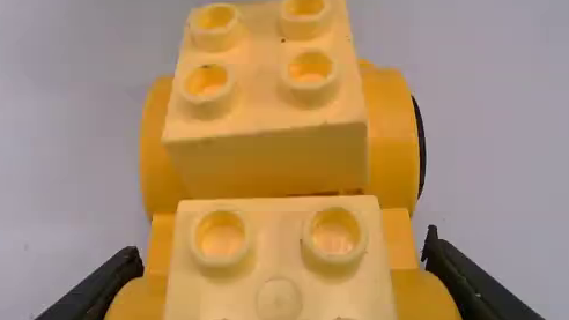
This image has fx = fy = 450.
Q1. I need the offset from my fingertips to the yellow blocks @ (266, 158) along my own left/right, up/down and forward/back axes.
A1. left: 0.3 centimetres, up: 3.4 centimetres and back: 1.0 centimetres

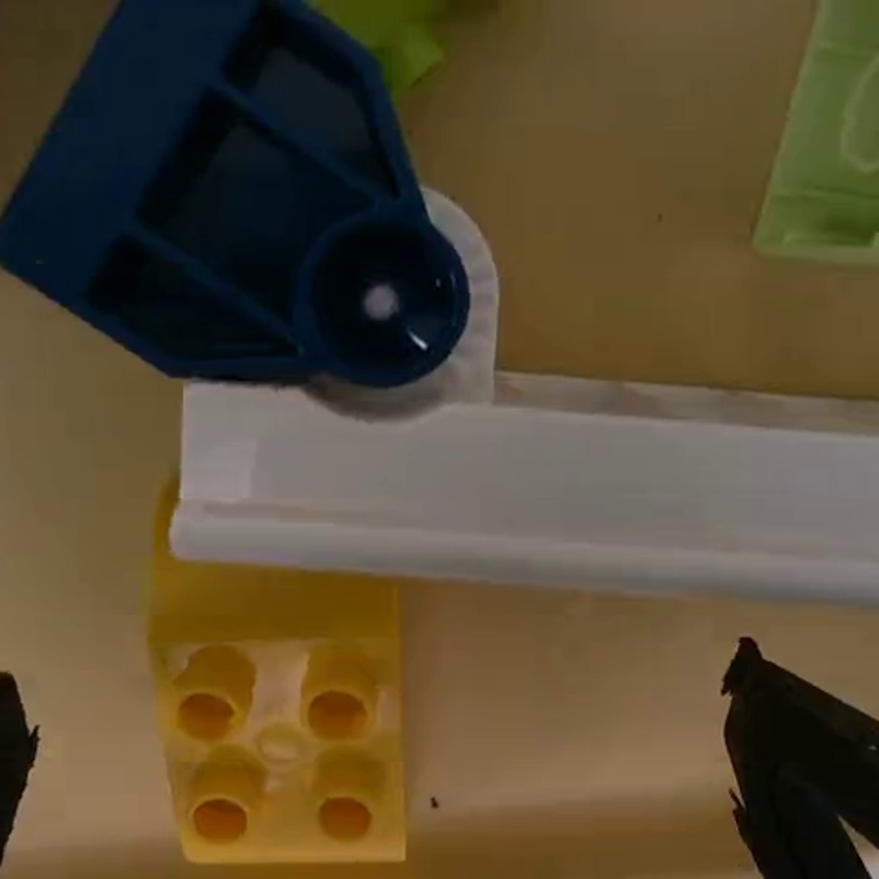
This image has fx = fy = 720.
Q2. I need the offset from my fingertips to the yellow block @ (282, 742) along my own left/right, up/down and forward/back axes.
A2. left: 1.3 centimetres, down: 0.5 centimetres and back: 0.2 centimetres

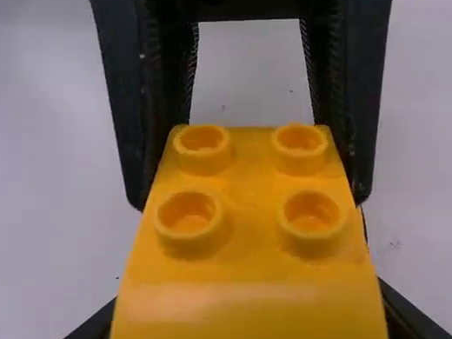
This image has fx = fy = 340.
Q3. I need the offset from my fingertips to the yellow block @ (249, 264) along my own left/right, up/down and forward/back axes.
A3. left: 0.2 centimetres, up: 3.3 centimetres and back: 2.5 centimetres

